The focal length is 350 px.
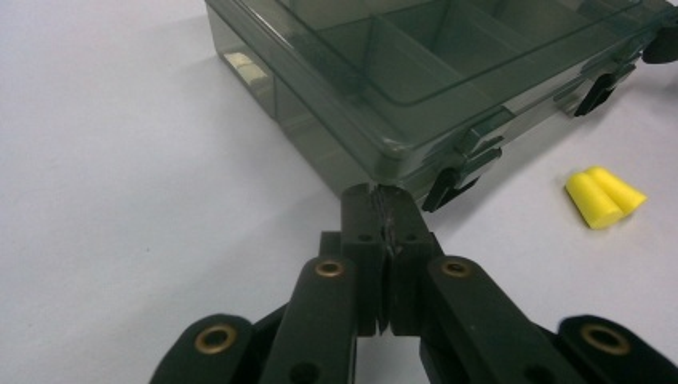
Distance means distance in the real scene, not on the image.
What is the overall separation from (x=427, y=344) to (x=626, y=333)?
1.31 inches

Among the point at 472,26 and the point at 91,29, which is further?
the point at 91,29

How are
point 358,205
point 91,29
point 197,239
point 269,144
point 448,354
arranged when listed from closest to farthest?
1. point 448,354
2. point 358,205
3. point 197,239
4. point 269,144
5. point 91,29

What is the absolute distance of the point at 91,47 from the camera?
0.171m

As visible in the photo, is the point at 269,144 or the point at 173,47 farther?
the point at 173,47

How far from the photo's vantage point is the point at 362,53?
0.121m

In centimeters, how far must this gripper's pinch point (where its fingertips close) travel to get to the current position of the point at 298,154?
5.0

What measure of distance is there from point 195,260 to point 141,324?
2.4 centimetres

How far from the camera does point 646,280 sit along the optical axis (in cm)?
13.4

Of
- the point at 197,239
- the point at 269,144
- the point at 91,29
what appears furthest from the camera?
the point at 91,29

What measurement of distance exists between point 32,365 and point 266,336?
0.079 metres

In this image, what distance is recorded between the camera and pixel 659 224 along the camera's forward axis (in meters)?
0.152

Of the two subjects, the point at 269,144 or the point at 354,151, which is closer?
the point at 354,151

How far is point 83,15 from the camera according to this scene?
0.607 feet

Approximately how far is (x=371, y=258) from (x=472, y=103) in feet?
0.222

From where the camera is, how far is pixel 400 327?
2.97 inches

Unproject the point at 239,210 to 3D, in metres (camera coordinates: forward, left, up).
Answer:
(0.129, 0.037, -0.007)

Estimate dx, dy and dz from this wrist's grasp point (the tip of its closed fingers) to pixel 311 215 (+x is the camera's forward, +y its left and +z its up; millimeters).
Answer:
(19, 20, -1)

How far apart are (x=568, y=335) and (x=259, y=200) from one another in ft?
0.343

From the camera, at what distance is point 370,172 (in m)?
0.089

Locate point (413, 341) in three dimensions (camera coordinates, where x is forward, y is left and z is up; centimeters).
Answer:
(11.0, -2.3, -4.7)

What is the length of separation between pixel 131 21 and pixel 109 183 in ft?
0.363

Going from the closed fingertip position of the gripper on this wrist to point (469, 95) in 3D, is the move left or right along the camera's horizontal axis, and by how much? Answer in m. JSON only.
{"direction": "right", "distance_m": 0.033}

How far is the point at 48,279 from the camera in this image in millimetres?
107

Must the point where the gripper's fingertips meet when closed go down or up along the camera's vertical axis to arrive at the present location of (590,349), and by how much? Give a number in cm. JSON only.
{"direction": "down", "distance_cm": 1.7}

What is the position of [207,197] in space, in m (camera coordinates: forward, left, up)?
(0.131, 0.050, -0.002)

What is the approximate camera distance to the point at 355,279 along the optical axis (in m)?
0.067
